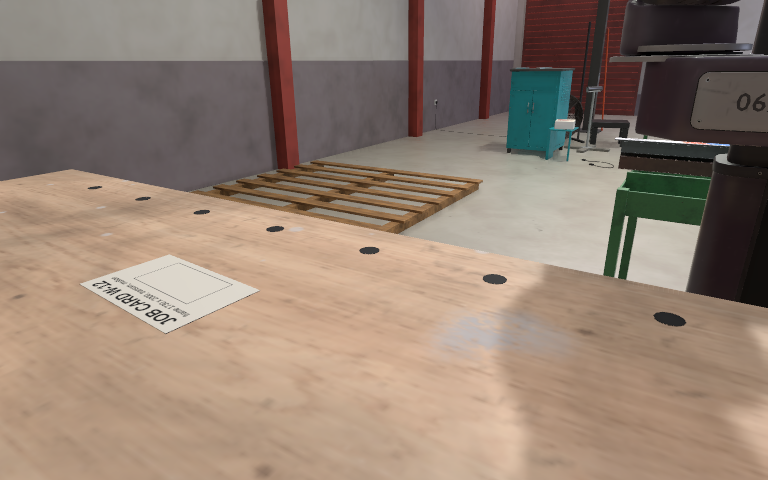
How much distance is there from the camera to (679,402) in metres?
0.236

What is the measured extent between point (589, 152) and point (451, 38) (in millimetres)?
3450

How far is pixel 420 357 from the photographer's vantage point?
27.6 cm

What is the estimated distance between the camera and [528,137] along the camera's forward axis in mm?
5646

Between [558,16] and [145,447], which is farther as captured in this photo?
[558,16]

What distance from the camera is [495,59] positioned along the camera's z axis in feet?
31.949

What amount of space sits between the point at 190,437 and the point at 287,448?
1.84 inches

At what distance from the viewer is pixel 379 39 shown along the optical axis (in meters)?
6.268

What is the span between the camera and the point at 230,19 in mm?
4311

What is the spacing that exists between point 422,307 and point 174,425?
6.71 inches

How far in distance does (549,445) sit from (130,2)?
4.317 meters

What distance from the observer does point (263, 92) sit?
477.5 centimetres

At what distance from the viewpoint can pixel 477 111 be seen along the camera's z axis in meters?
9.417

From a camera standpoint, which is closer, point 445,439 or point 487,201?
point 445,439

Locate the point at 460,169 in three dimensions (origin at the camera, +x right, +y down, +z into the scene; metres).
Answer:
(0.804, -0.741, 4.982)

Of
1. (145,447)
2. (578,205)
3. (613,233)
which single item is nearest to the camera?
(145,447)

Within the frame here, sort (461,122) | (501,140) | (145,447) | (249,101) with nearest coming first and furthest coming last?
(145,447) → (249,101) → (501,140) → (461,122)

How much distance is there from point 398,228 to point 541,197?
57.84 inches

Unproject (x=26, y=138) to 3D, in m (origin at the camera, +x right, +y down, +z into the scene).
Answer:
(-2.378, -0.675, 3.154)

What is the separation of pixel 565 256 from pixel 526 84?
3412mm

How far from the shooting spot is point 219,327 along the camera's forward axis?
311mm

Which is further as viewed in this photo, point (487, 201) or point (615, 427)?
point (487, 201)

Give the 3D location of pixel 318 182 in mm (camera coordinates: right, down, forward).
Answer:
(-570, -501, 4127)
